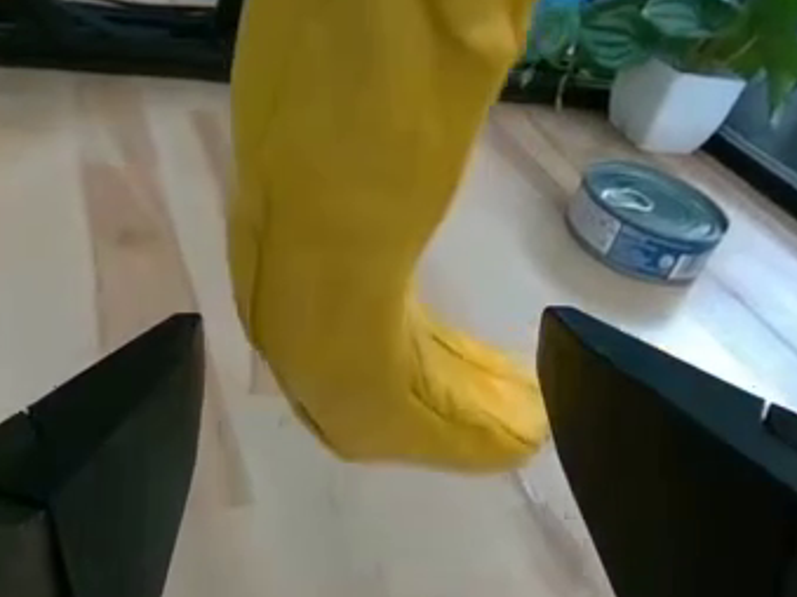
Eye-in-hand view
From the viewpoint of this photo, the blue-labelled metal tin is 42.8 cm away.
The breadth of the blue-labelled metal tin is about 7.7 cm.
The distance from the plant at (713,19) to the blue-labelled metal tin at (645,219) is 19.0 cm.
